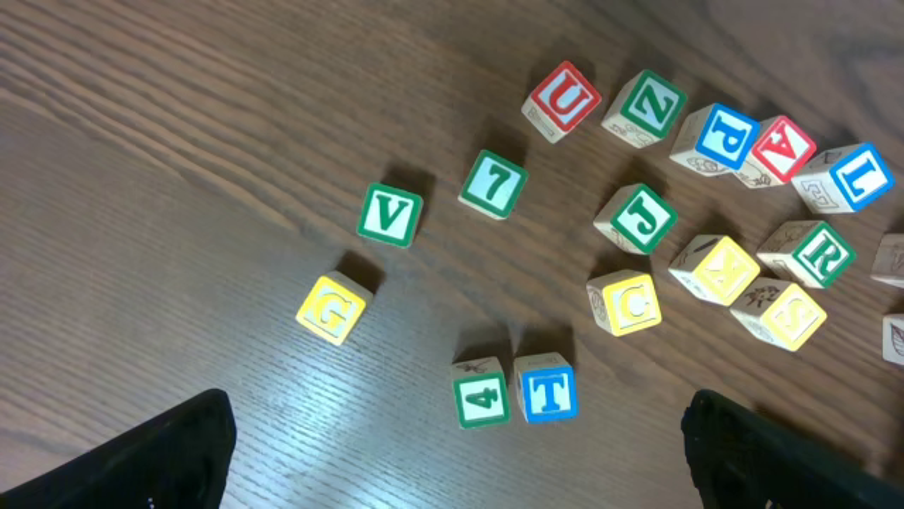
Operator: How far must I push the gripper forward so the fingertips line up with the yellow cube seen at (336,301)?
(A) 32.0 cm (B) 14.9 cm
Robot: (B) 14.9 cm
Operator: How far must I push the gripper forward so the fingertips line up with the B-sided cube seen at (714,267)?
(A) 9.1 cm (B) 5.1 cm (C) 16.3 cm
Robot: (C) 16.3 cm
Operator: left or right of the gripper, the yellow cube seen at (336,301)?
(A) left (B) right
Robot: (A) left
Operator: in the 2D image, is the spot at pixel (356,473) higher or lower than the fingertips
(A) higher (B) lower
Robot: (B) lower
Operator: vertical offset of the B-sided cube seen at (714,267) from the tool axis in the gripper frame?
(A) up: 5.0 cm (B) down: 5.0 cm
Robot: (B) down: 5.0 cm
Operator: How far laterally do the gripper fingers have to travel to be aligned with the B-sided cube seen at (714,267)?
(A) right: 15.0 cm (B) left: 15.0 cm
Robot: (A) right: 15.0 cm
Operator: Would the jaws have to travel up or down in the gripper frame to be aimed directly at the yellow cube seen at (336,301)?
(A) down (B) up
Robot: (A) down
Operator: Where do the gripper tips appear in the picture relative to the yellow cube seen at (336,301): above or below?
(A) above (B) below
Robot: (B) below
